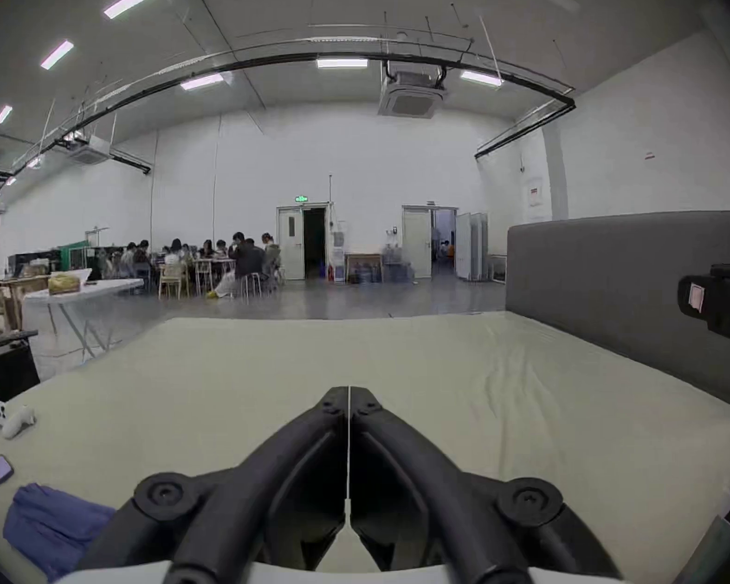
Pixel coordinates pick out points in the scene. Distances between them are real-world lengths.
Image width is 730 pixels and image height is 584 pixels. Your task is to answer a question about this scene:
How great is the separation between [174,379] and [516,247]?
60.16 inches

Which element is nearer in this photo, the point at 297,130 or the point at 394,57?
the point at 394,57

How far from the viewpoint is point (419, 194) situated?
549.6cm

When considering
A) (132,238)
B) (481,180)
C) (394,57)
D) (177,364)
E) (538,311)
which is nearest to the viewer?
(177,364)

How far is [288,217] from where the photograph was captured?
203.74 inches

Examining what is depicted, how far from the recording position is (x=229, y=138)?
15.622 feet

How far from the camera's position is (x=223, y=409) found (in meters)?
0.477

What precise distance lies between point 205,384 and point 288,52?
4395 mm

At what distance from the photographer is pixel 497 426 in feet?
1.742

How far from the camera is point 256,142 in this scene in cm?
487.5

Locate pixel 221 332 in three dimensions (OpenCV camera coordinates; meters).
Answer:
(-0.546, 0.162, 0.903)

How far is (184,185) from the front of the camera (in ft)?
15.614

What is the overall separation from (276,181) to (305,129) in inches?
53.17

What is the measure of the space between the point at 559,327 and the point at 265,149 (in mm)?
5971

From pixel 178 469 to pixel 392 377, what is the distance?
1.982 ft

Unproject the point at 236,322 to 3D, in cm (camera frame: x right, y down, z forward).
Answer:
(-55.2, 13.8, 105.2)

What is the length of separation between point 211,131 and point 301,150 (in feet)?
7.561

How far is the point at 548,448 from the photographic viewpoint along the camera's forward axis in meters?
0.431

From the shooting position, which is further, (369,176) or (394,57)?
(369,176)

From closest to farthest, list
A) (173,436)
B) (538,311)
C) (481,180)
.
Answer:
1. (173,436)
2. (538,311)
3. (481,180)

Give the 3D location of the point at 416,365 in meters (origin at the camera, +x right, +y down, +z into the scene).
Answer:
(0.176, 0.251, 0.871)

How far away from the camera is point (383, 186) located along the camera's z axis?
5.378 meters

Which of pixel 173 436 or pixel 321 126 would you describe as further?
pixel 321 126
